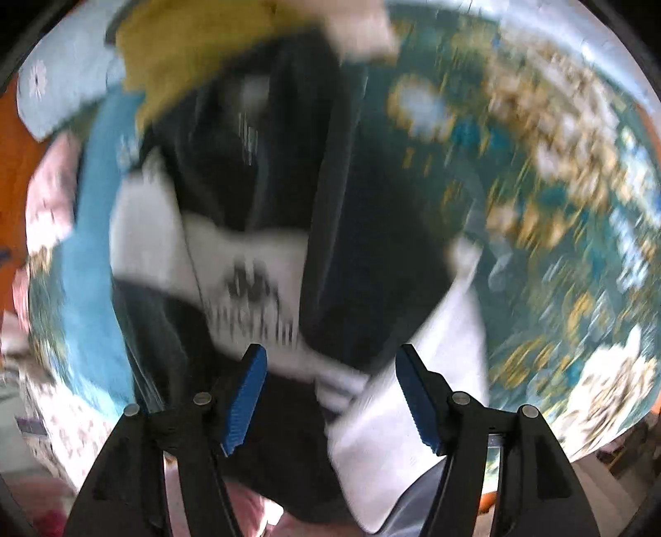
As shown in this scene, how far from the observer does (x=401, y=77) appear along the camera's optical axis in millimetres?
210

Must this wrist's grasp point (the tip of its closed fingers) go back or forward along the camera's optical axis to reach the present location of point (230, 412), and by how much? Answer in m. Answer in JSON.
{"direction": "back", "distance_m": 0.060}

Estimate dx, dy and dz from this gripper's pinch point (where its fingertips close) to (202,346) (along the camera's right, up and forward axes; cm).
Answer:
(-11.9, -2.2, 8.0)

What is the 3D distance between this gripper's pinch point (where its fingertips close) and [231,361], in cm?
12.3

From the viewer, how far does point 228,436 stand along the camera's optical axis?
62 mm

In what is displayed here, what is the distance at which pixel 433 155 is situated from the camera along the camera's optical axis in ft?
0.675

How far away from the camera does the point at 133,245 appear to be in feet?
0.690

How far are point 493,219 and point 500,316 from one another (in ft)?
0.308

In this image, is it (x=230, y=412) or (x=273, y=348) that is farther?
(x=273, y=348)

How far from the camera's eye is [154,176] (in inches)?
8.10

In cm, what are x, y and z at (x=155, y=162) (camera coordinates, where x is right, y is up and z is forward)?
(-19.1, 13.3, 20.7)

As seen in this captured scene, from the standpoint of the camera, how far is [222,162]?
0.660 ft

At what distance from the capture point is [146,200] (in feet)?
0.674

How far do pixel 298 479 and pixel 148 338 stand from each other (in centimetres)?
20.9

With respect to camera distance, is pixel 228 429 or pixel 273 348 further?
pixel 273 348

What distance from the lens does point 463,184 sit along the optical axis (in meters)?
0.205

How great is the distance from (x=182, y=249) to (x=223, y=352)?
10.3 centimetres

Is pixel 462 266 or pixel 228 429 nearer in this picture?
pixel 228 429

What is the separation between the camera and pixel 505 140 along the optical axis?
196 millimetres

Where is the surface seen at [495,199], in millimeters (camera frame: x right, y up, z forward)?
(163, 82, 201)

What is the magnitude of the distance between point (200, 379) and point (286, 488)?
0.141 m

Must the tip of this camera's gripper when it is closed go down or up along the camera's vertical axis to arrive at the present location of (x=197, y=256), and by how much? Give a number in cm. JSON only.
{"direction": "up", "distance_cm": 6.1}

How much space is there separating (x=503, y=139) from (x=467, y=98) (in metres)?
0.063

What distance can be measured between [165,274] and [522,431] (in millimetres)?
271

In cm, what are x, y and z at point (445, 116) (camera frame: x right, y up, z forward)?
(12.2, 17.5, 20.4)
